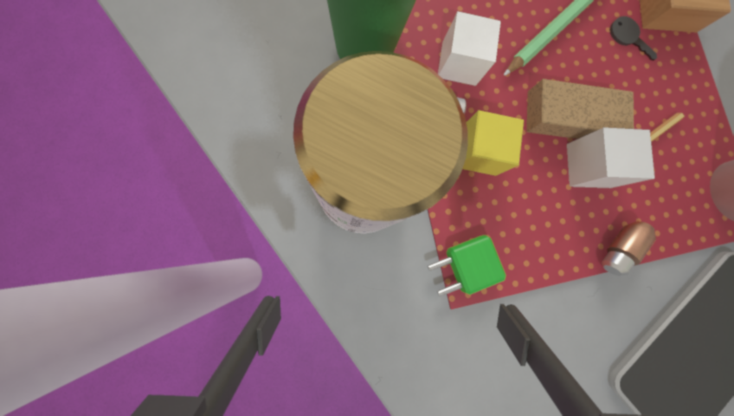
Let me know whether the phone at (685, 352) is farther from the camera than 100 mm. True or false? True
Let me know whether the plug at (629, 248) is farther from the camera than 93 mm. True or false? True
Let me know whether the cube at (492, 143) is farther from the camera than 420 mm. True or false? False
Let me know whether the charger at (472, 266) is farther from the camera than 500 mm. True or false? False
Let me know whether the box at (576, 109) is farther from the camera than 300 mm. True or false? False
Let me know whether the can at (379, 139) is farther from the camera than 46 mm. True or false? True
